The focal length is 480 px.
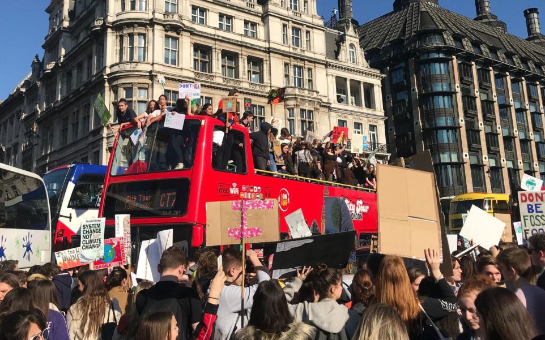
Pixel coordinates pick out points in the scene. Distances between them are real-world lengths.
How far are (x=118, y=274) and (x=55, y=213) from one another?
29.0ft

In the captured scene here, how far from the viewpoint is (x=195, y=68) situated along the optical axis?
3448 centimetres

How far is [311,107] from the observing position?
38.2 meters

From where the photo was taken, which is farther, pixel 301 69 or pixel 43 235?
pixel 301 69

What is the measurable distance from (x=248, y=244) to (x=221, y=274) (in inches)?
240

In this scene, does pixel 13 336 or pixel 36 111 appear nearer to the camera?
pixel 13 336

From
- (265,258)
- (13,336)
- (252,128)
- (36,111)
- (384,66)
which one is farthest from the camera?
(384,66)

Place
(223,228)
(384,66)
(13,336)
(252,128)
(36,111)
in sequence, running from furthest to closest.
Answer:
(384,66)
(36,111)
(252,128)
(223,228)
(13,336)

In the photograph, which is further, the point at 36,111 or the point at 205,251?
the point at 36,111

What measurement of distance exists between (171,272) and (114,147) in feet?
26.8

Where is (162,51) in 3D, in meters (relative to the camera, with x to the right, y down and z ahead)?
(-7.41, -8.01, 32.20)

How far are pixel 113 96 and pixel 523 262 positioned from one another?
3095 cm

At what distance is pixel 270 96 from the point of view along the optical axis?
70.5 feet

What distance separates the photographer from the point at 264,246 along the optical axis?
40.2 feet

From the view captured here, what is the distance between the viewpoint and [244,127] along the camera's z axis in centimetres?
1267

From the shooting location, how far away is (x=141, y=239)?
35.5ft

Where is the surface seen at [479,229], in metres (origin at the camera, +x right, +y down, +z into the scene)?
(3.45, 1.00, 7.91)

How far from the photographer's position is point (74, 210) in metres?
15.1

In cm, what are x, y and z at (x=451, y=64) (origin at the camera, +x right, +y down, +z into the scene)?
(1958, -1151, 5138)

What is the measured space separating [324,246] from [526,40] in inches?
3155

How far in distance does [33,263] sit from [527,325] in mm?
11504

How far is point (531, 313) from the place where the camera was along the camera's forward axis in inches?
141

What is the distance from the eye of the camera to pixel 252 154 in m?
12.9
